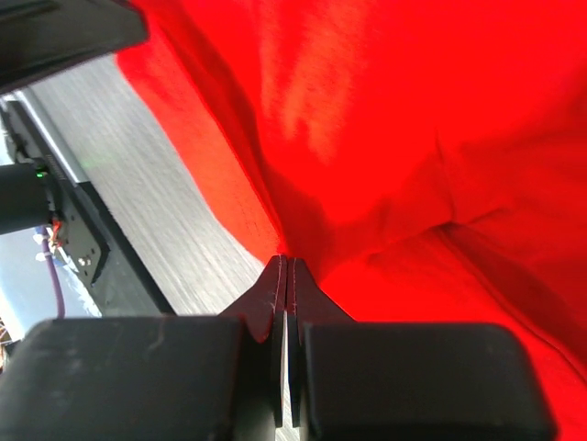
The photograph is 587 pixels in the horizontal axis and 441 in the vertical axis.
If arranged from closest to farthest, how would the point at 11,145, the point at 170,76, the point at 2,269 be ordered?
the point at 170,76
the point at 11,145
the point at 2,269

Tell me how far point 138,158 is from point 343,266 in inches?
7.24

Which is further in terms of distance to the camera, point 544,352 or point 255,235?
point 255,235

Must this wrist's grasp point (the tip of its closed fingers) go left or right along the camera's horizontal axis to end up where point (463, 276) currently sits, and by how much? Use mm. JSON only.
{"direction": "right", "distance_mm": 64}

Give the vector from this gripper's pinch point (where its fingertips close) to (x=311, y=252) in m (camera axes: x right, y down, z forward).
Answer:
(0.010, -0.004, 0.007)

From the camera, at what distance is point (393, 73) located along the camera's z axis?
0.404ft

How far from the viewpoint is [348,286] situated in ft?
0.518

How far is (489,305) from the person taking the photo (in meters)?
0.128

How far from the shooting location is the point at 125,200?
0.290 m

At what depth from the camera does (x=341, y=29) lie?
0.430ft

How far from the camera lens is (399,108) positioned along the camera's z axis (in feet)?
0.406

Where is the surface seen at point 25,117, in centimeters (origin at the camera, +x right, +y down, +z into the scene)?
(-27.5, -10.5, 36.2)

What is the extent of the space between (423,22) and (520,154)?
5.2 cm

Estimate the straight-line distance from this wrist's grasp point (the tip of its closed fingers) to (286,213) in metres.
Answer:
0.023

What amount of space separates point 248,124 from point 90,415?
15.2 cm

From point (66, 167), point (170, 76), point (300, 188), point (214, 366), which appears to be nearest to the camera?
point (214, 366)

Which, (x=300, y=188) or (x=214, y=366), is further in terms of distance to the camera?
(x=300, y=188)

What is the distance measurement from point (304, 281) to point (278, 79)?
88 millimetres

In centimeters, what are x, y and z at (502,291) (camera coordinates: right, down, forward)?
(7.3, 2.5, 12.5)

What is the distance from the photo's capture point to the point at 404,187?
12.7 cm

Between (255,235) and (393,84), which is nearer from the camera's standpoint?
(393,84)

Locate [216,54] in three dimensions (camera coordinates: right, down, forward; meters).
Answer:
(-0.038, -0.081, 0.174)

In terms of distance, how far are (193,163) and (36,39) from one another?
80 mm

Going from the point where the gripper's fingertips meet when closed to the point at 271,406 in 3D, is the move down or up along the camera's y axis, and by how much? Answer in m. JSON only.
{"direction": "down", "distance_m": 0.017}

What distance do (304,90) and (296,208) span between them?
0.159 ft

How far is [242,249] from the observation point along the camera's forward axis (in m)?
0.217

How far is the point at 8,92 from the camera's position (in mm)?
152
